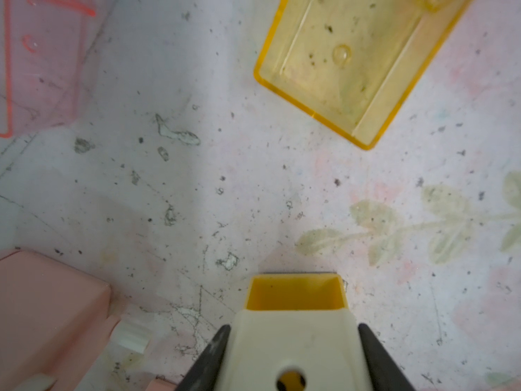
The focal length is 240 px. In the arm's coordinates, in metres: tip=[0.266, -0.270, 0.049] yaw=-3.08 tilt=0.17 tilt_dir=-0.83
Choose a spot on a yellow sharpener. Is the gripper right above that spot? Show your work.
Yellow sharpener: pixel (272, 342)
Where the gripper would land: (301, 282)
Offset right in the image ≈ -0.005 m
Offset up in the image ≈ 0.014 m, after correcting for the viewing angle (in raw pixels, the point is below the landing spot)
Image right, in the arm's axes = (cos(yaw), sin(yaw)) = (cos(-3.08), sin(-3.08)) = (-0.998, -0.062)
Image up, in the arm's axes = (-sin(yaw), cos(yaw)) = (0.062, -0.998)
Move = offset right × image right + offset up × image up = -0.005 × (-0.998, -0.062) + 0.014 × (0.062, -0.998) = (0.006, -0.014) m
New position = tip + move = (0.266, -0.270) + (0.006, -0.014) = (0.272, -0.284) m
Distance to move = √(0.006² + (-0.014)²) = 0.015 m
Lined up (within 0.02 m)? 0.015 < 0.02, so yes
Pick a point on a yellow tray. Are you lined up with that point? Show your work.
Yellow tray: pixel (345, 72)
Where the gripper would land: (301, 282)
Offset right in the image ≈ 0.018 m
Offset up in the image ≈ 0.095 m
Image right, in the arm's axes = (cos(yaw), sin(yaw)) = (cos(-3.08), sin(-3.08)) = (-0.998, -0.062)
Image up, in the arm's axes = (-sin(yaw), cos(yaw)) = (0.062, -0.998)
Move = offset right × image right + offset up × image up = 0.018 × (-0.998, -0.062) + 0.095 × (0.062, -0.998) = (-0.012, -0.096) m
New position = tip + move = (0.266, -0.270) + (-0.012, -0.096) = (0.254, -0.366) m
Distance to move = √((-0.012)² + (-0.096)²) = 0.097 m
Lined up (within 0.02 m)? 0.097 ≥ 0.02, so no
